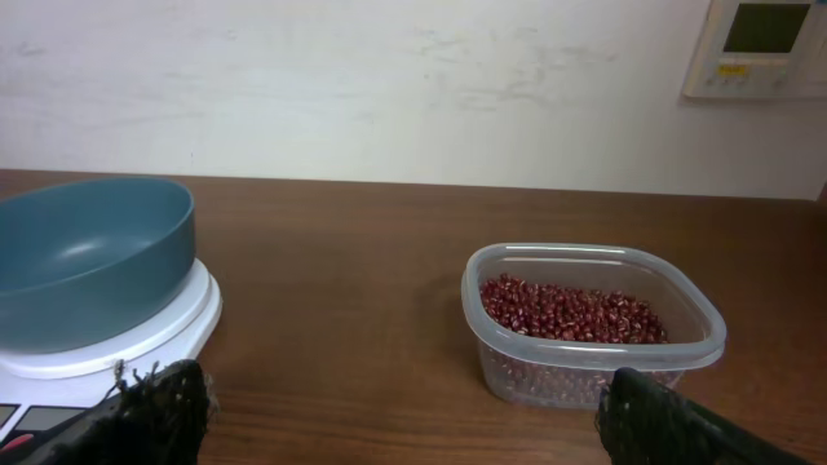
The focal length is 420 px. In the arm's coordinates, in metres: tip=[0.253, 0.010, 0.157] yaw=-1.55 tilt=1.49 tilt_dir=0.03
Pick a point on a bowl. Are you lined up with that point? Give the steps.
Bowl: pixel (96, 234)
Where the gripper would land if lowered straight down: below the picture
Offset right in the picture ≈ -0.275 m
Offset up in the picture ≈ 0.246 m
Picture right, in the arm's axes = (cos(yaw), sin(yaw)) = (cos(-1.55), sin(-1.55)) = (0.021, -1.000)
Picture up, in the arm's axes = (-sin(yaw), cos(yaw)) = (1.000, 0.021)
Move = offset right × picture right + offset up × picture up = -0.275 × (0.021, -1.000) + 0.246 × (1.000, 0.021) = (0.240, 0.280) m
New position = tip + move = (0.253, 0.010) + (0.240, 0.280) = (0.493, 0.290) m
Distance to move = √(0.240² + 0.280²) = 0.369 m
Lined up (within 0.02 m)? 0.369 ≥ 0.02, so no
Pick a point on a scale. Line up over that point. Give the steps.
Scale: pixel (56, 385)
Where the gripper would land if lowered straight down: below the picture
Offset right in the picture ≈ -0.229 m
Offset up in the picture ≈ 0.118 m
Picture right, in the arm's axes = (cos(yaw), sin(yaw)) = (cos(-1.55), sin(-1.55)) = (0.021, -1.000)
Picture up, in the arm's axes = (-sin(yaw), cos(yaw)) = (1.000, 0.021)
Move = offset right × picture right + offset up × picture up = -0.229 × (0.021, -1.000) + 0.118 × (1.000, 0.021) = (0.113, 0.231) m
New position = tip + move = (0.253, 0.010) + (0.113, 0.231) = (0.366, 0.241) m
Distance to move = √(0.113² + 0.231²) = 0.257 m
Lined up already (within 0.02 m)? 0.257 ≥ 0.02, so no
